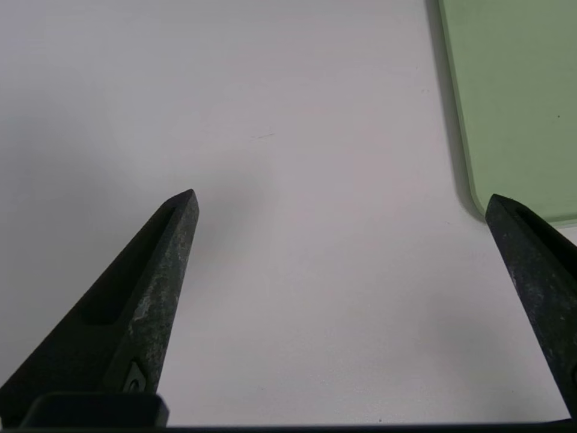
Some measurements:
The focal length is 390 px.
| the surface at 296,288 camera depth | 11 in |
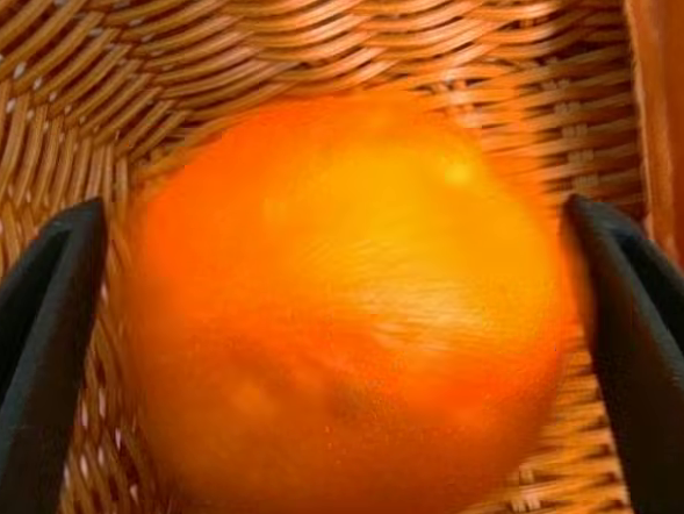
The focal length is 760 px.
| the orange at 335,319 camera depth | 4 in |
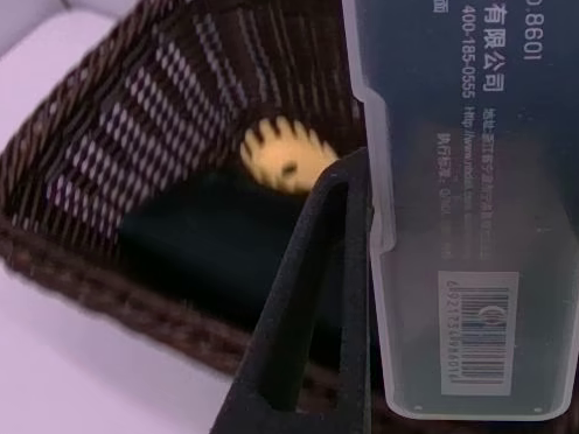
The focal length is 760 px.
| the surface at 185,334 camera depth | 12 in |
